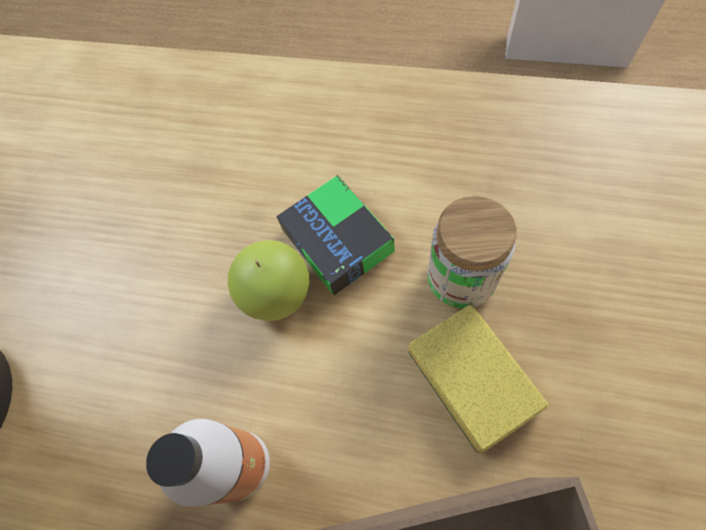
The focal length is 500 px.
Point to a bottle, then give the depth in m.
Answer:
[207, 464], 0.314 m

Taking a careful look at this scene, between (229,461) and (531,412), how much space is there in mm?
232

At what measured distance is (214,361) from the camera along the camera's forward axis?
0.46 metres

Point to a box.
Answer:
(336, 234)

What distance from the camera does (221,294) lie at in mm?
485

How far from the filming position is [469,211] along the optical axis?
384mm

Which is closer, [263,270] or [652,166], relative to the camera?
[263,270]

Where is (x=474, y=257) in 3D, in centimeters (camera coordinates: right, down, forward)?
(9.0, -0.6, 36.9)

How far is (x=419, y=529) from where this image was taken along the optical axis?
389 mm

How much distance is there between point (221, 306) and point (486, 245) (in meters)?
0.26

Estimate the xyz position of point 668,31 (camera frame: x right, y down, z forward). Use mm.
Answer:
(939, -695, 1487)

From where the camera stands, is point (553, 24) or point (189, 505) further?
point (553, 24)

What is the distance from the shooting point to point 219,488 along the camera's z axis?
12.76 inches

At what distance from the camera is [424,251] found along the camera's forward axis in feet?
1.59

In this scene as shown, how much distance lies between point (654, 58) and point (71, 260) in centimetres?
161.0

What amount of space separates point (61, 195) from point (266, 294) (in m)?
0.30

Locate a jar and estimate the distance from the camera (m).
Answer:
(470, 251), 0.371 m

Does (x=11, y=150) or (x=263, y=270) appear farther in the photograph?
(x=11, y=150)

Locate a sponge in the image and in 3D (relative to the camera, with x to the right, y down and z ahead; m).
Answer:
(476, 378), at (0.101, 0.093, 0.408)

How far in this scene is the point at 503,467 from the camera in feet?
1.33

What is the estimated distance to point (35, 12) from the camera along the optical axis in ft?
5.77
